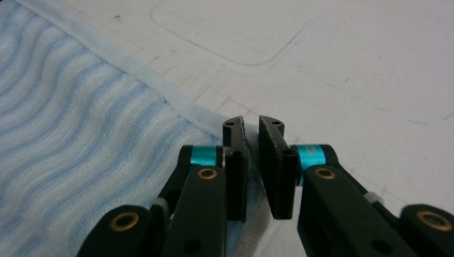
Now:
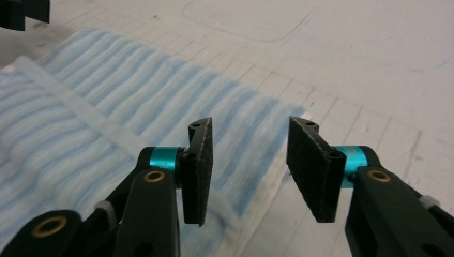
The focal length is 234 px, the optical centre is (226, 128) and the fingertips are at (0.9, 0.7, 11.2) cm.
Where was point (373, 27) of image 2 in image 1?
[373, 56]
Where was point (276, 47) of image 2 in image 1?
[258, 74]
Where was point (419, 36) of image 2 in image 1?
[423, 75]
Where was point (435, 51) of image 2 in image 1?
[440, 97]
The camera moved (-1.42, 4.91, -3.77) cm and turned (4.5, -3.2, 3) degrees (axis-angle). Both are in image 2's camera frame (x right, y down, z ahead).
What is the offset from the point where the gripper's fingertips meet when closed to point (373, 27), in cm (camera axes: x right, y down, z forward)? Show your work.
Same point in image 1: (373, 56)
Lens distortion: small
Corrected for the turn = (373, 56) rotated by (-4.5, 3.2, -3) degrees = (385, 65)
Disparity in y = 65 - 27 = 38 px
Pixels from centre = 65 - 128 = -63 px
Depth = (focal length * move down - pixels from centre * move ahead) / disparity = (234 * 4.91 - (-63) * (-3.77)) / 38 = (1148.94 - 237.51) / 38 = 911.43 / 38 = 24.0 cm
Right of the camera ~ 15.2 cm
Down from the camera ~ -10.5 cm
From the fingertips = (right, down, depth) - fingertips = (15.2, -10.5, 24.0) - (0.9, 0.7, 11.2) = (14.3, -11.2, 12.8) cm
Would closing now pinch that exact spot? no
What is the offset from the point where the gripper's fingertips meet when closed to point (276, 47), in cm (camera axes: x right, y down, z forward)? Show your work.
Same point in image 1: (258, 74)
Lens distortion: small
Corrected for the turn = (258, 74) rotated by (-4.5, 3.2, -3) degrees = (268, 91)
Disparity in y = 91 - 47 = 44 px
Pixels from centre = 91 - 128 = -37 px
Depth = (focal length * move down - pixels from centre * move ahead) / disparity = (234 * 4.91 - (-37) * (-3.77)) / 44 = (1148.94 - 139.49) / 44 = 1009.45 / 44 = 22.9 cm
Right of the camera = (x - centre x) * depth / focal length = (276 - 226) * 22.9 / 234 = 4.9 cm
Down from the camera = (y - centre y) * depth / focal length = (47 - 128) * 22.9 / 234 = -7.9 cm
From the fingertips = (right, down, depth) - fingertips = (4.9, -7.9, 22.9) - (0.9, 0.7, 11.2) = (4.0, -8.6, 11.7) cm
Would closing now pinch that exact spot? no
